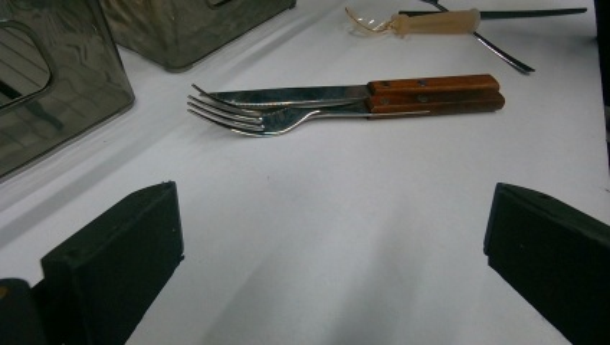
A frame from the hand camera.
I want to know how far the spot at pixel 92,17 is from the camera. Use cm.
14.2 cm.
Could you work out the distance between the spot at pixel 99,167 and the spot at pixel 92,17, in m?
0.070 m.
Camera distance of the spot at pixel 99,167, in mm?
154 mm.
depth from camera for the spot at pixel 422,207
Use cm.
15.9 cm.
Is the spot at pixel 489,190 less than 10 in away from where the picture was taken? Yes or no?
Yes.
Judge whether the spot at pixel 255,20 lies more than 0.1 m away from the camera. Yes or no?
Yes.
